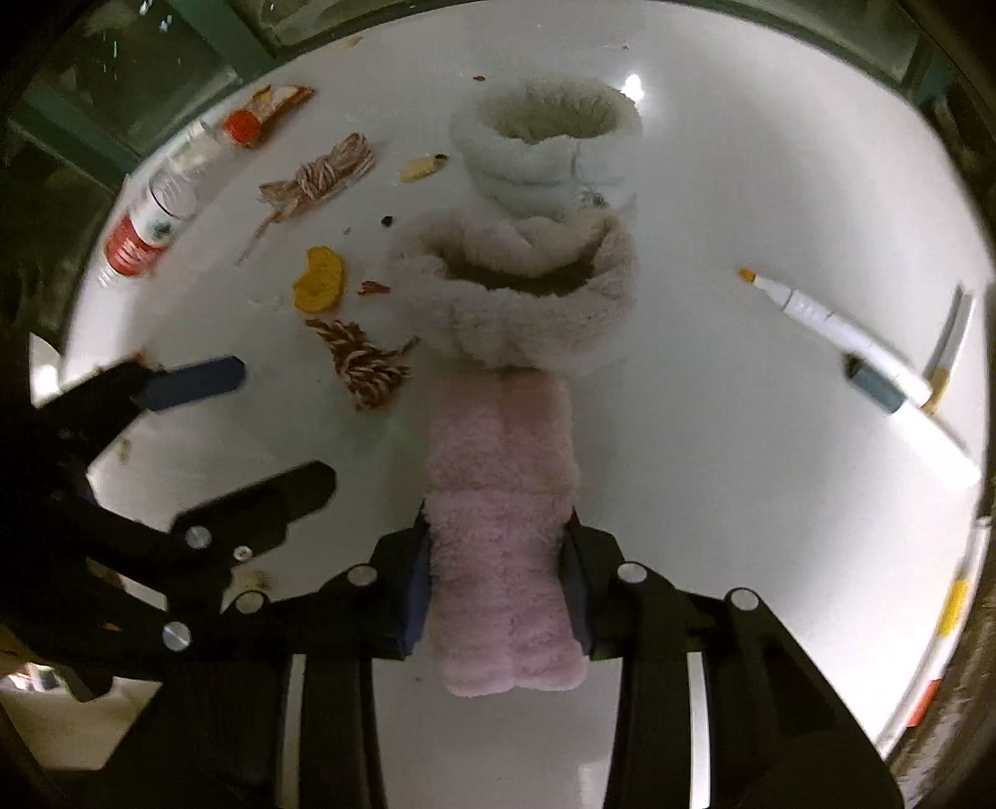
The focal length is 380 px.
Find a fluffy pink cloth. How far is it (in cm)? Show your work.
Location: (503, 470)
Edges: (432, 535), (562, 530)
Apparent size = sqrt((562 - 432)^2 + (535 - 530)^2) = 130 px
Physical size ≈ 3.4 cm
Distance from the camera = focal length * physical size / apparent size = 380 * 3.4 / 130 = 9.9 cm
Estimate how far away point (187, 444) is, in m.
0.176
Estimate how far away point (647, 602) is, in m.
0.065
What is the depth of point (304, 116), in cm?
20.9
